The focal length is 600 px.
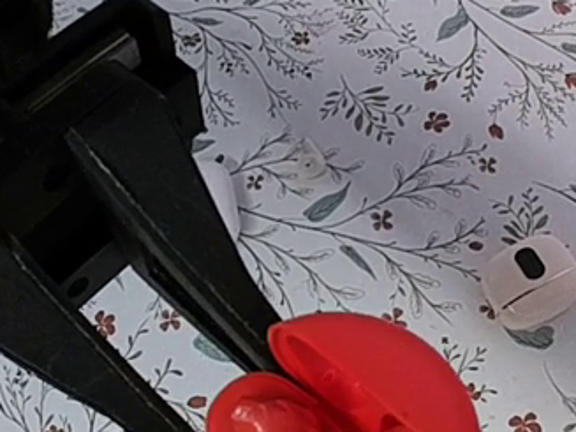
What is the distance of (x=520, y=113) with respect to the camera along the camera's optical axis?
37.0 cm

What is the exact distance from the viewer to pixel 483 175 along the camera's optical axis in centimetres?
35.5

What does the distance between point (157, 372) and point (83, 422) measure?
5.7cm

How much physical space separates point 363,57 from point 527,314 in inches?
8.60

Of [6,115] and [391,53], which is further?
[391,53]

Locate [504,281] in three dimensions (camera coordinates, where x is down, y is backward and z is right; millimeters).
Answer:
(33, -300, 114)

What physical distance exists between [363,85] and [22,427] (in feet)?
1.054

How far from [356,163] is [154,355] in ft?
0.566

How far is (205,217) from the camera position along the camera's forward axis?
0.389ft

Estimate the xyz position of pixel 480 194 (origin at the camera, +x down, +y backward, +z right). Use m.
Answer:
(-0.013, -0.350, 0.115)

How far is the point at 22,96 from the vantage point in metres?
0.120

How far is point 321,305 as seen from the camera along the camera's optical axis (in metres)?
0.338

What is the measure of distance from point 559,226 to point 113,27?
0.285 metres

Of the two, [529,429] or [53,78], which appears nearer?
[53,78]

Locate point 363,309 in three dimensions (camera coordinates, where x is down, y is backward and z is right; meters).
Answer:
(0.052, -0.332, 0.042)

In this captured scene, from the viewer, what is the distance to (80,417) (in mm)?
335

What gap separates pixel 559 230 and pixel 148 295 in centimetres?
25.2

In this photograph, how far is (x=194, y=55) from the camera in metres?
0.458

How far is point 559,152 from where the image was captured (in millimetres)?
351

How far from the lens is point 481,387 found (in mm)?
297

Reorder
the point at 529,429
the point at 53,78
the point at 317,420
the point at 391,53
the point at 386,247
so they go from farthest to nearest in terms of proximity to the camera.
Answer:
the point at 391,53 > the point at 386,247 > the point at 529,429 > the point at 53,78 > the point at 317,420

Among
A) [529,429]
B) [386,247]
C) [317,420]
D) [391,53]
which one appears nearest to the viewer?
[317,420]
